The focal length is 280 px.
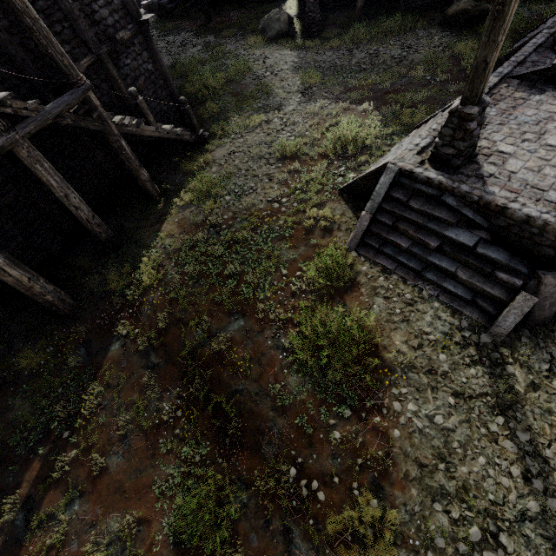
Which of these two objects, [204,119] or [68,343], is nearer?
[68,343]

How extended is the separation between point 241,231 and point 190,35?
19.4 metres

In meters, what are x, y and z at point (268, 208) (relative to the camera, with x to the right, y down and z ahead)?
(-0.29, -2.21, 8.91)

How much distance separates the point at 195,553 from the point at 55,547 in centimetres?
276

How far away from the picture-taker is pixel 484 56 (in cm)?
483

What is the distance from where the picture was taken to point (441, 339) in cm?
581

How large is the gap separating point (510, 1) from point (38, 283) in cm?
1121

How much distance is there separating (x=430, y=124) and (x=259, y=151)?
5.93m

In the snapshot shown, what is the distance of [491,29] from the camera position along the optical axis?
4551 mm

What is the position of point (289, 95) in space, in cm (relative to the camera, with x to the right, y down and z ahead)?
(55, -851, 1299)

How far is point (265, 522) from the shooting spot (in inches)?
199

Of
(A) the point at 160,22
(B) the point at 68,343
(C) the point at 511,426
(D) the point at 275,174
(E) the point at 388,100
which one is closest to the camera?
(C) the point at 511,426

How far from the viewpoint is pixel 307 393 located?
574cm

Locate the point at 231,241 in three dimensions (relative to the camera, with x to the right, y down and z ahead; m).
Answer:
(-1.42, -1.10, 8.48)

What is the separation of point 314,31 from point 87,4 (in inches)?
486

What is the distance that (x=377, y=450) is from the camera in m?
4.98

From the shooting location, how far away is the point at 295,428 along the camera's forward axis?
216 inches

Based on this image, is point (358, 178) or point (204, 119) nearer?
point (358, 178)

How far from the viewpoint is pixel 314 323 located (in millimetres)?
6379

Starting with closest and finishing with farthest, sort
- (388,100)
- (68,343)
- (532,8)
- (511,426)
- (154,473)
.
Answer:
(511,426) < (154,473) < (68,343) < (388,100) < (532,8)

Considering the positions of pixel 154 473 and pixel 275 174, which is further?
pixel 275 174

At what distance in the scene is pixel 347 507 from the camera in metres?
4.59

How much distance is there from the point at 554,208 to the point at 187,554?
942 cm
